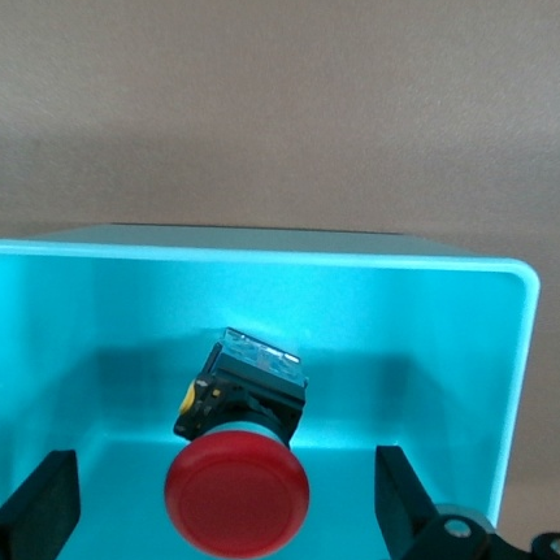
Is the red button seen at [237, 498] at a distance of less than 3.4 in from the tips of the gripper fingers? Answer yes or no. yes
